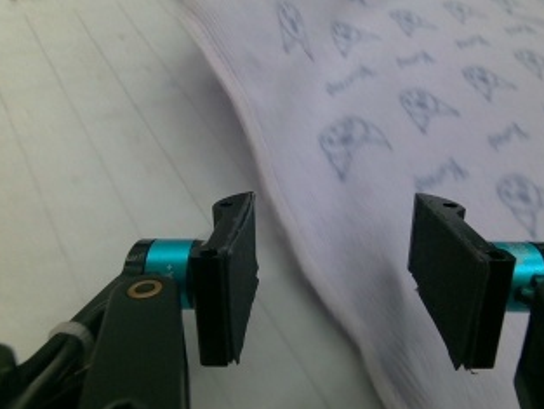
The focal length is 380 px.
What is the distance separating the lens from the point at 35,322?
9.7 centimetres

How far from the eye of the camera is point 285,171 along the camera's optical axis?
124mm

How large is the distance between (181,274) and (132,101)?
0.321ft

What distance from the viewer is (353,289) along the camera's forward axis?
9.7 cm

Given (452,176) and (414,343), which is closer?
(414,343)

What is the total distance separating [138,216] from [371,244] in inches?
2.80

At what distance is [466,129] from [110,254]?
0.519 ft

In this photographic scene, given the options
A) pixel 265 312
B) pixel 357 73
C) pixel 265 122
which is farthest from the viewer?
pixel 357 73

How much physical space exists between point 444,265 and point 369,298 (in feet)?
0.075

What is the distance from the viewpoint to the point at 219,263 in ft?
0.226

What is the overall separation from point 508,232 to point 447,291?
0.071 metres

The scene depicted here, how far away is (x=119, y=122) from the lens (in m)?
0.141

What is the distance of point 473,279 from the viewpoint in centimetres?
6.9

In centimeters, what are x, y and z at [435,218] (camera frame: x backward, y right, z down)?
(-8.4, 3.8, 0.3)

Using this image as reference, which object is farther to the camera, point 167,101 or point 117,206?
point 167,101

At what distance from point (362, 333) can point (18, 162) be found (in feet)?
0.381

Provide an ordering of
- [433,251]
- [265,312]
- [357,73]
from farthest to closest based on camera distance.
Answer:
1. [357,73]
2. [265,312]
3. [433,251]

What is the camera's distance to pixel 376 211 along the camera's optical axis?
0.121 metres

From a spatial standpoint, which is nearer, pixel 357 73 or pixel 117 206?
pixel 117 206

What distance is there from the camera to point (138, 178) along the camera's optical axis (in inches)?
5.02

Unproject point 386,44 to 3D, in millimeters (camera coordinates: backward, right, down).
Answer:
(-200, 62, -87)

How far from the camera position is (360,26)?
0.203 metres

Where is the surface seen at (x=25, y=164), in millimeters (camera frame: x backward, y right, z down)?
(-124, -78, -13)
